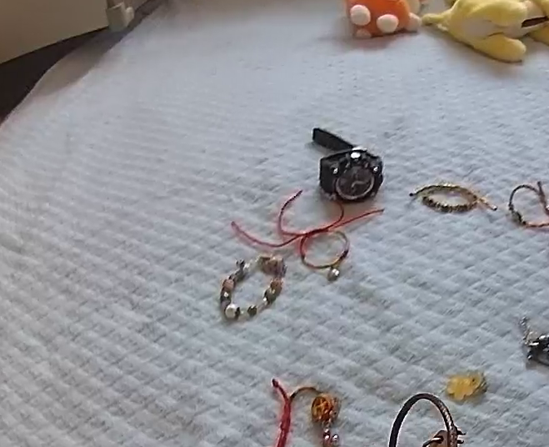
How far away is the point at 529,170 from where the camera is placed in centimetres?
54.4

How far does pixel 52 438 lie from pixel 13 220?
35.1cm

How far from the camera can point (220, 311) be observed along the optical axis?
0.46m

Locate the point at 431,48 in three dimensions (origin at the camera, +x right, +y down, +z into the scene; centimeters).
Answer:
(24.1, -30.7, 81.3)

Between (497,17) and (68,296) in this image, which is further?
(497,17)

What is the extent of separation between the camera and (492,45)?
769mm

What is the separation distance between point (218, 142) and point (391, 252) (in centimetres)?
30.0

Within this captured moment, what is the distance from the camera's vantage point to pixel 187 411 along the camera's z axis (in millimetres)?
385

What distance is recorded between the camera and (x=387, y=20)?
83.2 cm

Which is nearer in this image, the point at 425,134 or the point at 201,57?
the point at 425,134

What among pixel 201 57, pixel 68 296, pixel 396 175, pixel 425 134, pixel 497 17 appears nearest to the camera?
pixel 68 296

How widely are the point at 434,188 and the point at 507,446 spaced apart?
11.79 inches

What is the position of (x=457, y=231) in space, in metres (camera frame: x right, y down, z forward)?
(0.178, 0.005, 0.481)

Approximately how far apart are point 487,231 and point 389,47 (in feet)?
1.54

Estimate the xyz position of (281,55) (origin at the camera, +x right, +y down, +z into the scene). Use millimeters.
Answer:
(-3, -288, 850)

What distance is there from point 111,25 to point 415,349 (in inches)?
35.62

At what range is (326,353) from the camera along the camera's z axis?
40.0 cm

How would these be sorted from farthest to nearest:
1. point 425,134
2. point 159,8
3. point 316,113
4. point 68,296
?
point 159,8 → point 316,113 → point 425,134 → point 68,296

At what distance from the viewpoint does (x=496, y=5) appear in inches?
29.05

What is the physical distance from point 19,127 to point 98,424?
666mm

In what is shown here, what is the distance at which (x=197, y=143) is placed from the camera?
0.67 metres

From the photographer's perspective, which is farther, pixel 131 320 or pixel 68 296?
pixel 68 296

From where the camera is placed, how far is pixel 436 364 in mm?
373
